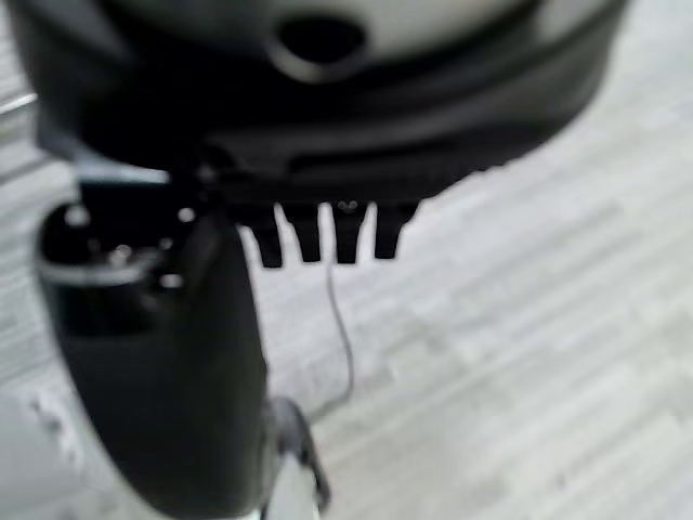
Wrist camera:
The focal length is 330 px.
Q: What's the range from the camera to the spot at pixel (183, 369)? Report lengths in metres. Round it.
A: 0.06 metres
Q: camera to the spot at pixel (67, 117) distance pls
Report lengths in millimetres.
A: 46 millimetres
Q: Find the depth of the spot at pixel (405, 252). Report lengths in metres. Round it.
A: 0.66 metres
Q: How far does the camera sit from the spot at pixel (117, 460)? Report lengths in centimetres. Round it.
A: 8 centimetres
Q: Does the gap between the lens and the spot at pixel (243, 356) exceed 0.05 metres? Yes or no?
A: Yes
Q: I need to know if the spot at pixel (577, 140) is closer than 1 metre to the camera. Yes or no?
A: Yes
